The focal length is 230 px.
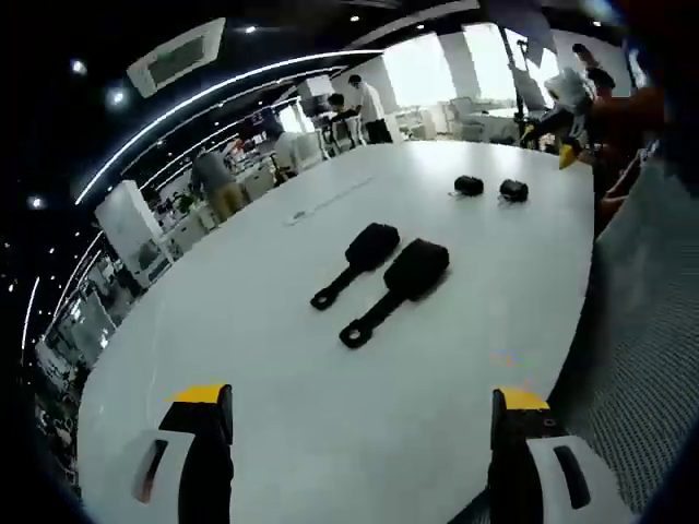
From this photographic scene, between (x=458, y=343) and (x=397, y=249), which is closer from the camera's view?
(x=458, y=343)

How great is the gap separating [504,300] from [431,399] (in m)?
0.158

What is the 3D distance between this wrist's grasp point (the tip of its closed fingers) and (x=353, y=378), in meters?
0.128

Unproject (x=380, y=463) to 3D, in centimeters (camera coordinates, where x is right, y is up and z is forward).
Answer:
(1.8, -16.0, 15.2)

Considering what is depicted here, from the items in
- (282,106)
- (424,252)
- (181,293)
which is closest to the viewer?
(424,252)

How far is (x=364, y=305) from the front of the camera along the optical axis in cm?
32.1

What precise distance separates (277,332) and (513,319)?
1.045ft

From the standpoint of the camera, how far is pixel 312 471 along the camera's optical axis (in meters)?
0.155

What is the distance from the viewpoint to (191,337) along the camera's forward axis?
36.1 cm

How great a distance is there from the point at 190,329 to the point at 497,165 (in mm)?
1141

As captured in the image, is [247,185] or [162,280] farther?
[247,185]

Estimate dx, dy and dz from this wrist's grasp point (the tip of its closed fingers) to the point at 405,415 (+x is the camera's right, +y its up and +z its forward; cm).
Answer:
(3.9, -6.9, 7.0)

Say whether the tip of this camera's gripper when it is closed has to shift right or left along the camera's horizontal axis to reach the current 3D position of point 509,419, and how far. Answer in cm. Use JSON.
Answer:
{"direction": "right", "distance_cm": 5.0}

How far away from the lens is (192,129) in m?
3.645

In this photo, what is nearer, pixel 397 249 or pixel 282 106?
pixel 397 249

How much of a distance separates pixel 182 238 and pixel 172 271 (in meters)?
1.875

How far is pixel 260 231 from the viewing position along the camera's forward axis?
73.9 centimetres

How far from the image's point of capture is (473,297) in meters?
0.276

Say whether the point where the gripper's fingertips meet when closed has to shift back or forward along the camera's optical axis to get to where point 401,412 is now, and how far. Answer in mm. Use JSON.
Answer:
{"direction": "forward", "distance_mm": 73}

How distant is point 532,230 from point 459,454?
407 mm

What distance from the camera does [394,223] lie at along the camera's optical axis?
0.505m

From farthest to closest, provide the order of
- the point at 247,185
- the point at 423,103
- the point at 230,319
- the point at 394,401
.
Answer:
the point at 423,103 > the point at 247,185 > the point at 230,319 > the point at 394,401

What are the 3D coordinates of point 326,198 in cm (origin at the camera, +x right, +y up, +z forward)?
(-13.0, 30.6, 84.1)

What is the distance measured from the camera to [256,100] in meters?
4.165

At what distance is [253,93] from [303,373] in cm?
666.3

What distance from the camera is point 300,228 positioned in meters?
0.642

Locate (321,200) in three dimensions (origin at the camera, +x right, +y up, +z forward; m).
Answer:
(-0.147, 0.297, 0.838)
